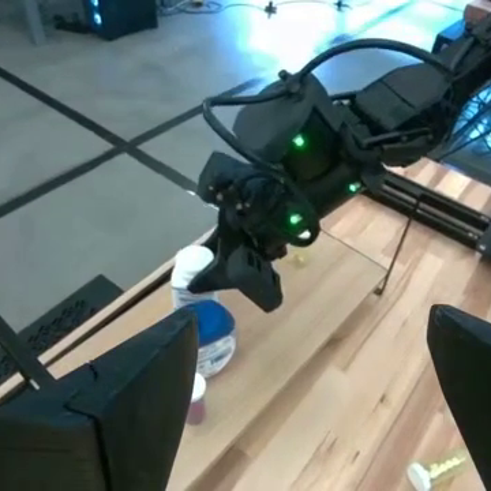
How far is the bottle seen at 194,257 from me, looking through this camera?
Answer: about 45.9 cm
In image terms, is the bottle seen at 194,257 left of the end effector? (Y/N)
Answer: Y
